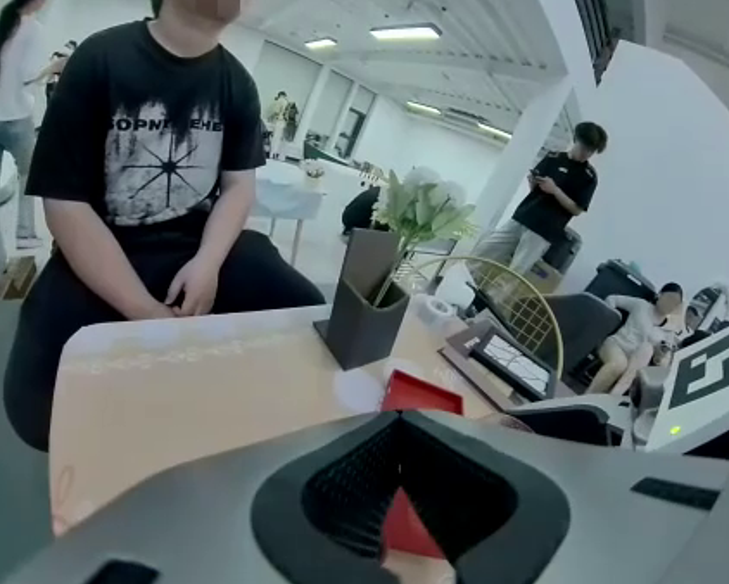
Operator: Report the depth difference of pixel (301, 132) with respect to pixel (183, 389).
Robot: About 4.4 m further away.
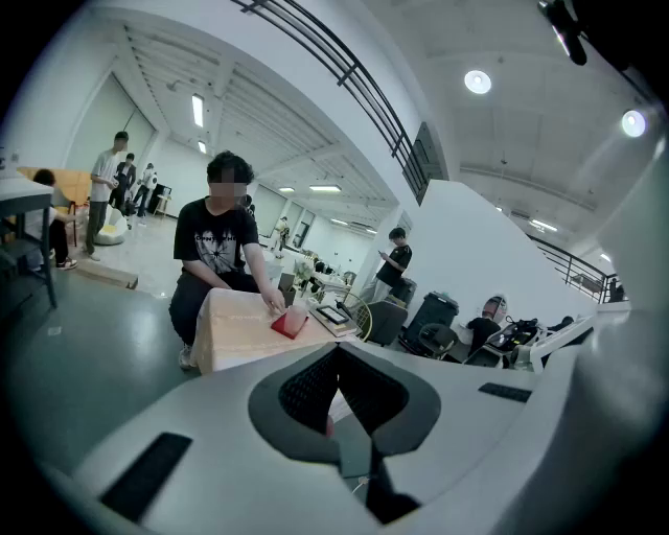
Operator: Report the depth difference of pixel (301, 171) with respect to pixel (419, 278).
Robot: About 0.7 m further away.
